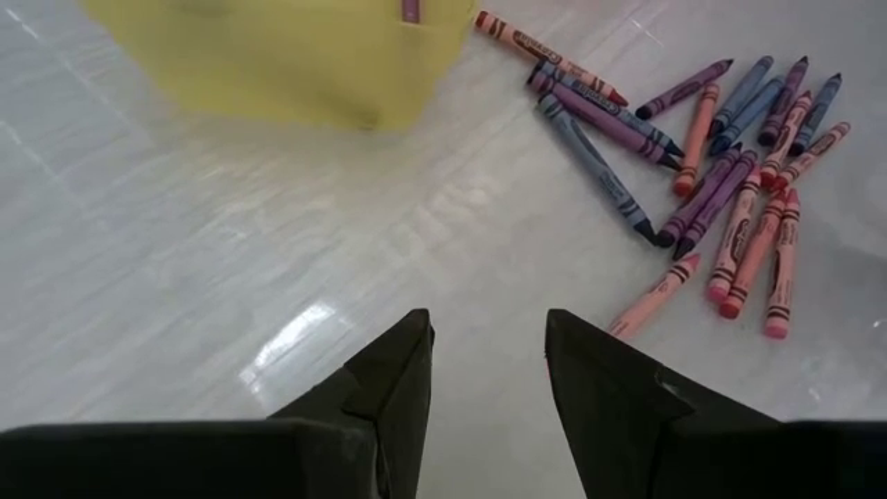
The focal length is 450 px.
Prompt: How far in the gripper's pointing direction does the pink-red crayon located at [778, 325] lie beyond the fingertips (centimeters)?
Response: 9.5 centimeters

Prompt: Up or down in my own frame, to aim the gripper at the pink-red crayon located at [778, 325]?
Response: down

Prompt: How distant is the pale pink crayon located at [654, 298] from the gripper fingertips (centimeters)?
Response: 12.8 centimeters

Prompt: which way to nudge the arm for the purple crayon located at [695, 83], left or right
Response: right

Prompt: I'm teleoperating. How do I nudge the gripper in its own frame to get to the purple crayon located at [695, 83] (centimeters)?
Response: 13.6 centimeters to the right; 6.0 centimeters up; 18.7 centimeters forward

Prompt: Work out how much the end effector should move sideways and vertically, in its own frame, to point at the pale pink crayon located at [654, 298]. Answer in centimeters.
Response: 8.5 centimeters to the right; 3.4 centimeters down

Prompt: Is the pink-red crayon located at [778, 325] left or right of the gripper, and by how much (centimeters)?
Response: 15.0 centimeters to the right

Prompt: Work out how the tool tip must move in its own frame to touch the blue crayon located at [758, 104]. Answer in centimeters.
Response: 17.8 centimeters to the right; 4.8 centimeters up; 18.7 centimeters forward

